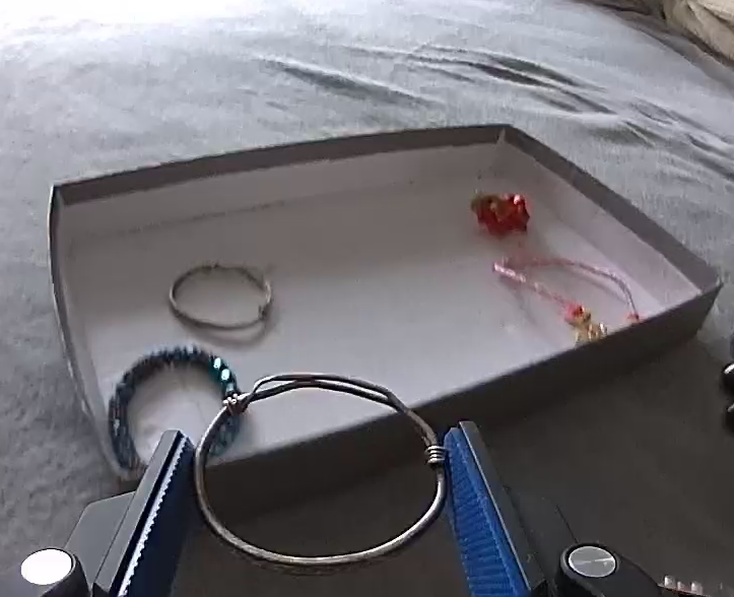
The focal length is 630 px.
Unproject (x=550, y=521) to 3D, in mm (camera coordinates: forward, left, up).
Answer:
(92, -29, -35)

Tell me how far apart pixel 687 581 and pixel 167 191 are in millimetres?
303

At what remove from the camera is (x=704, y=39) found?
0.958 metres

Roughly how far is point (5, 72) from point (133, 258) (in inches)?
13.51

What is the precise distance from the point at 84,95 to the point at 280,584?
1.406 feet

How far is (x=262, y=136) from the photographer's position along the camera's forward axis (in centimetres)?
43.1

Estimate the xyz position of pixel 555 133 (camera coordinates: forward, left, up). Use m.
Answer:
(0.496, -0.160, 0.137)

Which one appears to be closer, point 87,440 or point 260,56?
point 87,440

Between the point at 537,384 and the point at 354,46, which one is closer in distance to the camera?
the point at 537,384

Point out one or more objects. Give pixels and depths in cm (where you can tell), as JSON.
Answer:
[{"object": "pink cord bracelet", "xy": [568, 296]}, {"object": "red charm", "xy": [502, 212], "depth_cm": 35.9}, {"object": "silver wire bangle", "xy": [324, 550]}, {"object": "blue bead bracelet", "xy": [133, 403]}, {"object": "silver ring bracelet", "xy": [219, 304]}, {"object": "shallow grey tray", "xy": [649, 332], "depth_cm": 26.1}]

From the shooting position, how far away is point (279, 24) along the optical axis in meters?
0.656

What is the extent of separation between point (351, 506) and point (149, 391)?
89mm

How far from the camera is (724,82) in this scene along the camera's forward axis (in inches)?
33.44

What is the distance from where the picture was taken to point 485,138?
40.7 centimetres

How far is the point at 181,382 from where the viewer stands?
0.235m

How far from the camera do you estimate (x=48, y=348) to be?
9.51 inches

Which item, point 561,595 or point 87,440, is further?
point 87,440

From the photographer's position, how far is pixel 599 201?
0.356 meters
